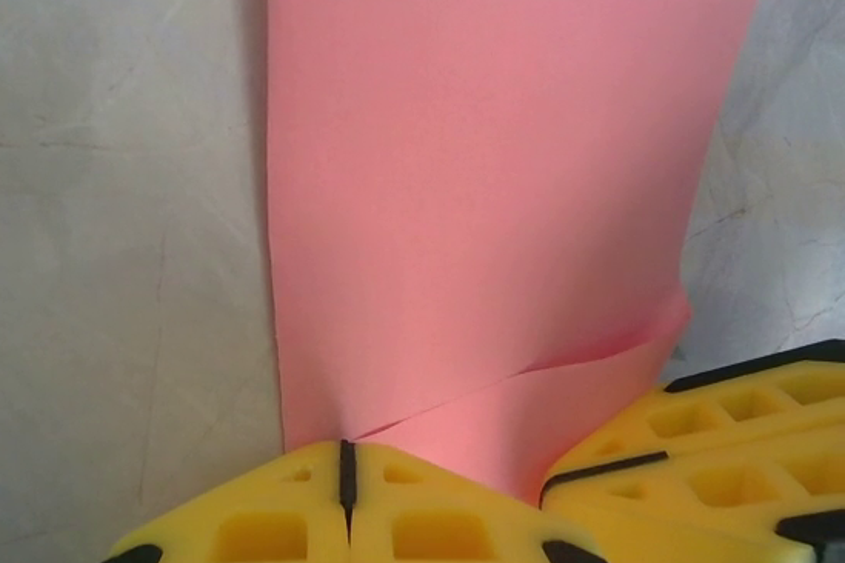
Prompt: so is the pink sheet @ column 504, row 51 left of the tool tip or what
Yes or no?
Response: No

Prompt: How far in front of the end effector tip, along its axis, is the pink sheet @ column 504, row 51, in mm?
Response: Close to 31 mm.

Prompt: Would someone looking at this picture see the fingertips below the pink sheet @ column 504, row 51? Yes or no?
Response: Yes.

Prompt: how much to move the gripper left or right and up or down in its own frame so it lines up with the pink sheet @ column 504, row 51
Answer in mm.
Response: It's 24 mm right and 59 mm up.

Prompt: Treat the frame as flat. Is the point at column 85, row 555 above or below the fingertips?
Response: The point at column 85, row 555 appears below the fingertips in the frame.

